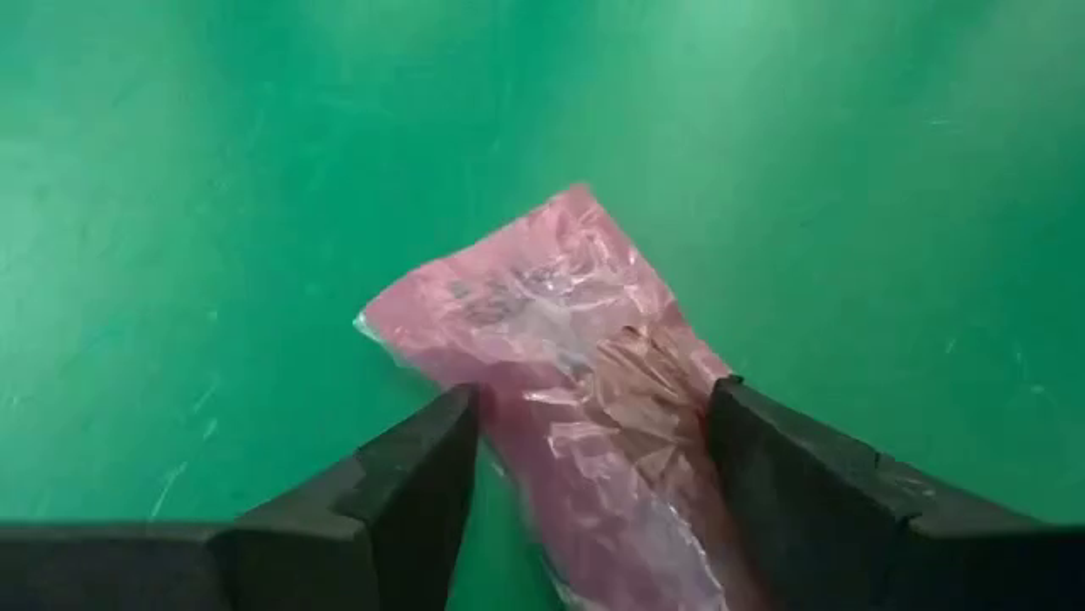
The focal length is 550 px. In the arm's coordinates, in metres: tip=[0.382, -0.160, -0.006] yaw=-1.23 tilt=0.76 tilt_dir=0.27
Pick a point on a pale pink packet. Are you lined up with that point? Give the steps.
Pale pink packet: at (585, 382)
Spot straight below the gripper: (598, 406)
Error right in the image ≈ -0.003 m
Error up in the image ≈ 0.003 m
Image right, in the arm's axes = (cos(yaw), sin(yaw)) = (cos(-1.23), sin(-1.23)) = (0.334, -0.942)
Image up, in the arm's axes = (-sin(yaw), cos(yaw)) = (0.942, 0.334)
Move = error right × image right + error up × image up = -0.003 × (0.334, -0.942) + 0.003 × (0.942, 0.334) = (0.002, 0.004) m
Goal = tip + move = (0.382, -0.160) + (0.002, 0.004) = (0.384, -0.156) m
Distance to move = √(0.002² + 0.004²) = 0.004 m
Lined up (within 0.02 m)? 0.004 < 0.02, so yes
